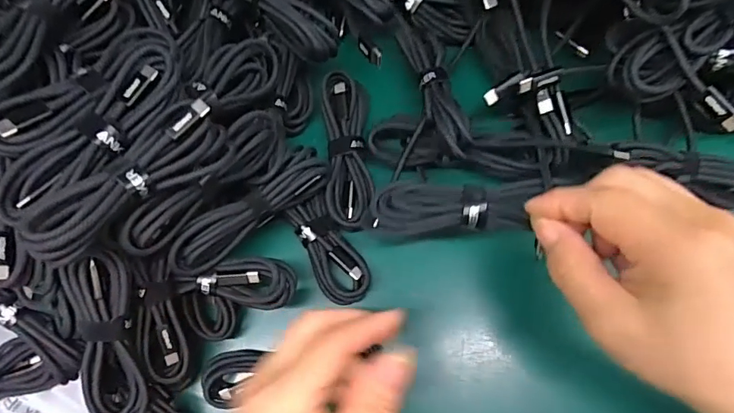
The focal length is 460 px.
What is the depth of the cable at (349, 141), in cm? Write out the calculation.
Endpoints: (345, 73), (351, 230)
Real size ~ 10.9 cm
Apparent size = sqrt((351 - 345)**2 + (230 - 73)**2) = 157 px
Depth = focal length * real size / apparent size = 460 * 10.9 / 157 = 31.9 cm
